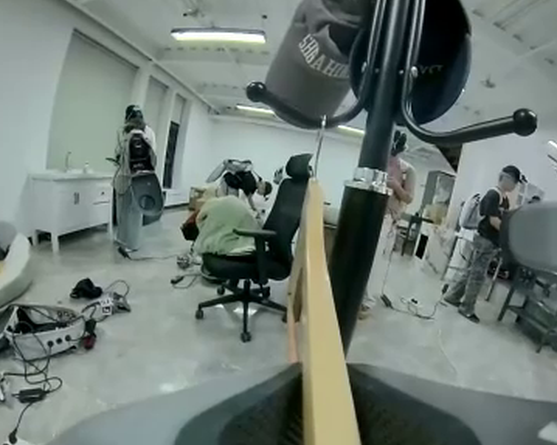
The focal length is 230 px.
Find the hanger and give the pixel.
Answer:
(323,355)

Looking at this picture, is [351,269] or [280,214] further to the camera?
[280,214]

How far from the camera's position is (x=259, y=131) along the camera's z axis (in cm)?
520.8

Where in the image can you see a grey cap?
[317, 50]

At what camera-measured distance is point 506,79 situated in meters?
1.896

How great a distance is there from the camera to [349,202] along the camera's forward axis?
23.9 cm

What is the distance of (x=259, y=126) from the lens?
17.100ft

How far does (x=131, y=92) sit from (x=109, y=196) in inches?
80.70

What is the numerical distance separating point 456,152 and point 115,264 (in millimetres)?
5839

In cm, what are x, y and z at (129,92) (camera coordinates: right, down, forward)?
(-261.7, -226.8, 365.5)

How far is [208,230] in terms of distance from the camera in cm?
163.0

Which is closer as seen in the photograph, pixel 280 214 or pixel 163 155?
pixel 280 214

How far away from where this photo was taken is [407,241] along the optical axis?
4.243 m

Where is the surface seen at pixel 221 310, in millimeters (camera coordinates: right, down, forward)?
(-460, 672, 1747)

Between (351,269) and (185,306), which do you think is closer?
(351,269)

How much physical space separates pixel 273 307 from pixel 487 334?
83.38 inches

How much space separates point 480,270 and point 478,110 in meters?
2.836

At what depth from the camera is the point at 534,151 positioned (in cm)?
268.3

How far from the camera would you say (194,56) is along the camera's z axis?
141.98 inches
